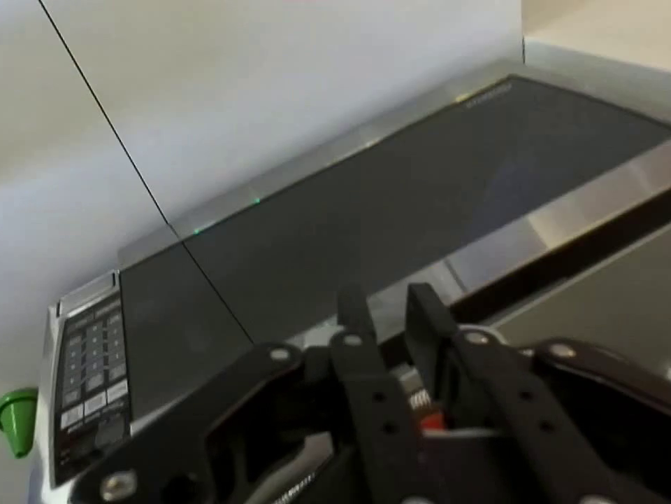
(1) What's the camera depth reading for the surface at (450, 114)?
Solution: The z-distance from the camera to the surface at (450, 114) is 53.5 centimeters.
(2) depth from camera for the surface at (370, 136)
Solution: Seen from the camera, the surface at (370, 136) lies at a depth of 55.2 centimeters.
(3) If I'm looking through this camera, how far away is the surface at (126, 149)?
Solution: The estimated depth of the surface at (126, 149) from the camera is 49.6 centimeters.
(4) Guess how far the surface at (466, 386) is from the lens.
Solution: The range from the camera to the surface at (466, 386) is 12.0 centimeters.
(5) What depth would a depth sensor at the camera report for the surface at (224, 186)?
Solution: The surface at (224, 186) has a depth from the camera of 55.4 centimeters.
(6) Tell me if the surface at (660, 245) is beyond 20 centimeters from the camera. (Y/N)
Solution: Y
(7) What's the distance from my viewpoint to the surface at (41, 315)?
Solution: The estimated depth of the surface at (41, 315) from the camera is 54.4 centimeters.
